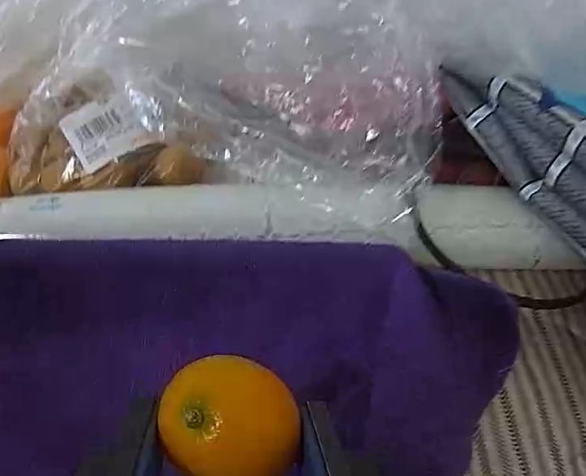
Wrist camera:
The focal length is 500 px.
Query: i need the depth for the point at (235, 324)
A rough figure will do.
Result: 0.18 metres
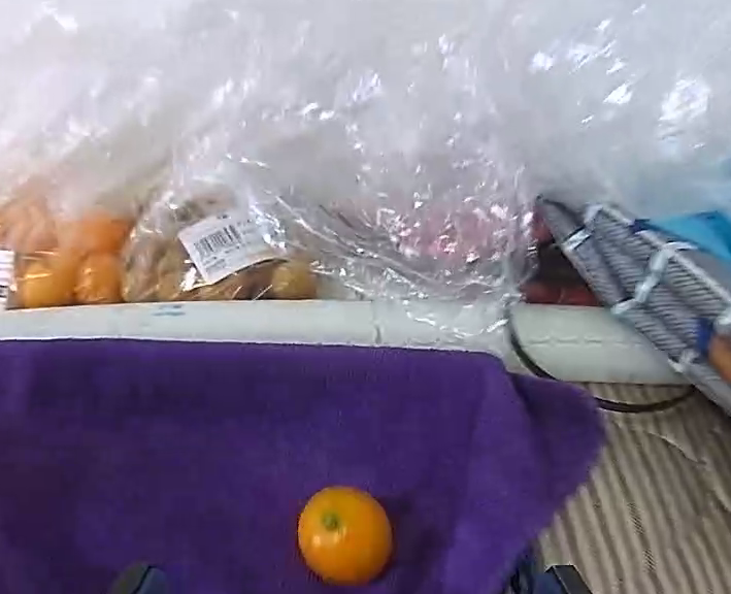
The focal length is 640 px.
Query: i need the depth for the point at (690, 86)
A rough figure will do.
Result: 0.19 metres
